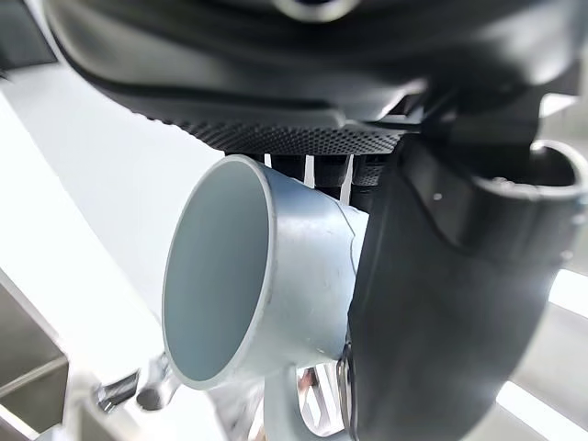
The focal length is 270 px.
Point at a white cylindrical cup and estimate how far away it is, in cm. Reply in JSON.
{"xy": [268, 288], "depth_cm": 6.7}
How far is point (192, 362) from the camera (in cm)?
9.6
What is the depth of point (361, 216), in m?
0.110
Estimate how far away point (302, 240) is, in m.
0.077
